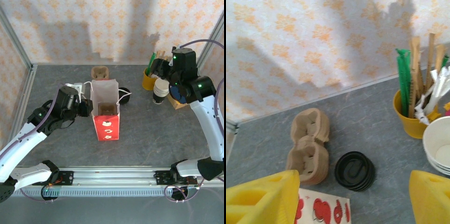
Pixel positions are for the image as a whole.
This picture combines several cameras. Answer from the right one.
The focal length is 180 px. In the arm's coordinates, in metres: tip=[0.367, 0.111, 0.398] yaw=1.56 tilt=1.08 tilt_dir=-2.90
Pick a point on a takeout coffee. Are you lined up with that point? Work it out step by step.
Takeout coffee: at (355, 170)
Spot straight below the gripper: (429, 215)
Gap right in the image ≈ -0.149 m
Gap up in the image ≈ 0.096 m
Image right, in the arm's axes = (cos(yaw), sin(yaw)) = (cos(1.56), sin(1.56)) = (0.011, 1.000)
Image up, in the arm's axes = (-sin(yaw), cos(yaw)) = (-1.000, 0.011)
Move = gap right * image right + gap up * image up = -0.149 * (0.011, 1.000) + 0.096 * (-1.000, 0.011) = (-0.098, -0.148) m
Target = tip + move = (0.367, 0.111) + (-0.098, -0.148) = (0.269, -0.037) m
Length of the move = sqrt((-0.098)^2 + (-0.148)^2) = 0.178 m
Lined up (within 0.02 m)? 0.178 >= 0.02, so no
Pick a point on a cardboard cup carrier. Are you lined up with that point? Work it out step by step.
Cardboard cup carrier: at (309, 149)
Spot straight below the gripper: (429, 215)
Gap right in the image ≈ -0.277 m
Gap up in the image ≈ 0.164 m
Image right, in the arm's axes = (cos(yaw), sin(yaw)) = (cos(1.56), sin(1.56)) = (0.011, 1.000)
Image up, in the arm's axes = (-sin(yaw), cos(yaw)) = (-1.000, 0.011)
Move = gap right * image right + gap up * image up = -0.277 * (0.011, 1.000) + 0.164 * (-1.000, 0.011) = (-0.167, -0.275) m
Target = tip + move = (0.367, 0.111) + (-0.167, -0.275) = (0.200, -0.164) m
Length of the move = sqrt((-0.167)^2 + (-0.275)^2) = 0.322 m
Lined up (within 0.02 m)? 0.322 >= 0.02, so no
